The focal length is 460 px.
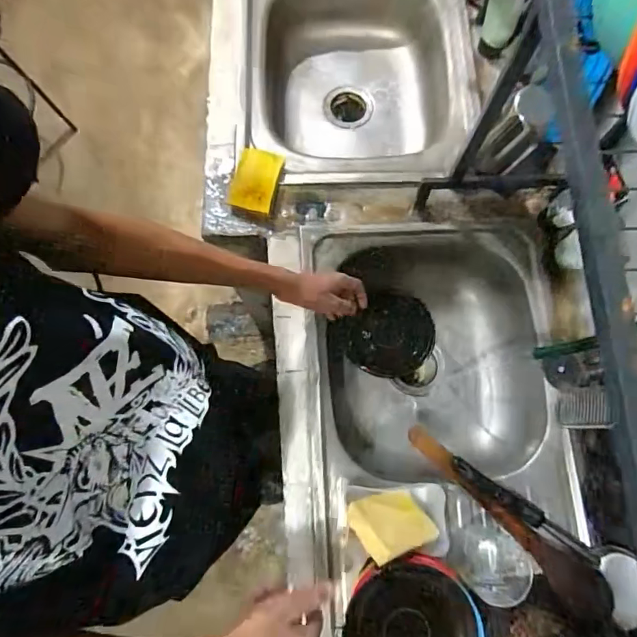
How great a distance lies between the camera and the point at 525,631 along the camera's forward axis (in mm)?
599

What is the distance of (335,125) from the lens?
1.012 m

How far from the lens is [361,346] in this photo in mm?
811

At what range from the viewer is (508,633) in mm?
601

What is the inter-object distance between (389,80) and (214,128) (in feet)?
1.344

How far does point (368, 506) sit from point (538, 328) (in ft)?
1.257

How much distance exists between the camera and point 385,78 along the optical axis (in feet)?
3.291

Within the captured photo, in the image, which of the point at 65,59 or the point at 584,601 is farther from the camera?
the point at 65,59

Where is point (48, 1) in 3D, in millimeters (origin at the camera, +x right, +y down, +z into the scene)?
(-1062, -1251, 1812)

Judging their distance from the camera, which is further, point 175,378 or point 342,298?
point 342,298

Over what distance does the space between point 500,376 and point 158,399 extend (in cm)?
62.4

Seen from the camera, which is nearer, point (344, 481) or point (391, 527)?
point (391, 527)

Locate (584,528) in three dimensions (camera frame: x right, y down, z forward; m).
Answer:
(0.376, 0.297, 0.650)

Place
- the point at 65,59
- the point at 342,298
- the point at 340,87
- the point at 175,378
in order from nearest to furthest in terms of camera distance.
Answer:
the point at 175,378 → the point at 342,298 → the point at 340,87 → the point at 65,59

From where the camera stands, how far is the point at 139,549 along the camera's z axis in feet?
1.321

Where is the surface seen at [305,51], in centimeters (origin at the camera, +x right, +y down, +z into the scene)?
(-2.9, -62.0, 106.9)

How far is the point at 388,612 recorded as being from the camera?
54.7 centimetres

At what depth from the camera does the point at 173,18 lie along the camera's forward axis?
1747mm

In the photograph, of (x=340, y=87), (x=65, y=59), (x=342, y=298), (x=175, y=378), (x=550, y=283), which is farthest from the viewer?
(x=65, y=59)

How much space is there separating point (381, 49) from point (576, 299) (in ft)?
2.249

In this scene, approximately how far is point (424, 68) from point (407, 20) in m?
0.104

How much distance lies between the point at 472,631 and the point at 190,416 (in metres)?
0.399

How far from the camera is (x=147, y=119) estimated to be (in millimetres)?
1727
